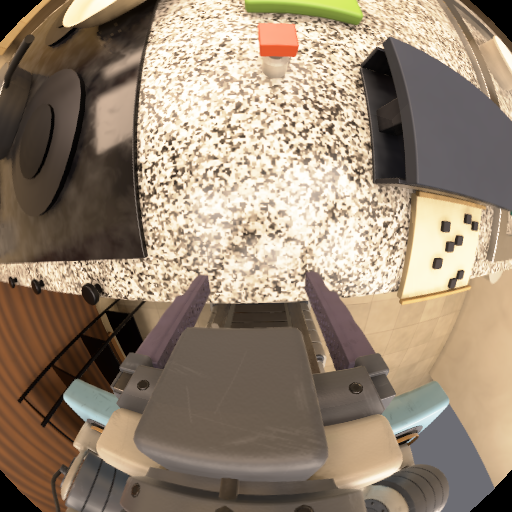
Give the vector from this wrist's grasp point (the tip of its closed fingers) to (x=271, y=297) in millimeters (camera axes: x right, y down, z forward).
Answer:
(19, 29, 79)

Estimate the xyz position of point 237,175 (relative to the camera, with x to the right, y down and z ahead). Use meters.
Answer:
(-0.020, -0.086, 0.202)

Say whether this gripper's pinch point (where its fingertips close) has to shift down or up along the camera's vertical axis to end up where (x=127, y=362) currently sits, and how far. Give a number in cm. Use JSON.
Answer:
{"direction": "down", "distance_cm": 2.3}

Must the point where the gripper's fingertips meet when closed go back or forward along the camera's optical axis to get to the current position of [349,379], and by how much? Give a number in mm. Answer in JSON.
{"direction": "back", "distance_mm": 117}

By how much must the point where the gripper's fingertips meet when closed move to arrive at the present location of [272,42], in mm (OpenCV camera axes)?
(13, -202, -68)

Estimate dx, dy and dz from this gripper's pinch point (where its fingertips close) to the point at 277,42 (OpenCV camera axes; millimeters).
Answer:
(17, -202, -68)

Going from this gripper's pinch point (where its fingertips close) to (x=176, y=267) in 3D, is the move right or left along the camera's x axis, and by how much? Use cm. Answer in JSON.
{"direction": "left", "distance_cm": 10.0}

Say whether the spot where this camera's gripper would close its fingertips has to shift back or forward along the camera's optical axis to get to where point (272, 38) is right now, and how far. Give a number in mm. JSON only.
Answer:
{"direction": "back", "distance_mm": 69}

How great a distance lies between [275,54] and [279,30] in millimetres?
27

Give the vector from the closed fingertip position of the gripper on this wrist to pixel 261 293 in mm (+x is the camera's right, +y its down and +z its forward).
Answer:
(6, 24, 77)

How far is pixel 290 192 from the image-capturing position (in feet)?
0.678

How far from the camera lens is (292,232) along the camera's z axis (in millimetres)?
220

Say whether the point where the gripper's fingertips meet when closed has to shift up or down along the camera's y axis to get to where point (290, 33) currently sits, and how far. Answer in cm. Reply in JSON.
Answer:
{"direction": "up", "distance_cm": 21.6}

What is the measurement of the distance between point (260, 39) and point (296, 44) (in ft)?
0.101

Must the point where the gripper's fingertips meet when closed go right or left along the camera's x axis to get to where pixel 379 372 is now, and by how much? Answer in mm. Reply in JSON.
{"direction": "right", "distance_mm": 47}

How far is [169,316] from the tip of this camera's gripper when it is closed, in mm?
81

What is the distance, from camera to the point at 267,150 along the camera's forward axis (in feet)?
0.633

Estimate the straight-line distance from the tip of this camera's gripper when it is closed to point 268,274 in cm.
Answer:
7.1

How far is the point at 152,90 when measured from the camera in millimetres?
166
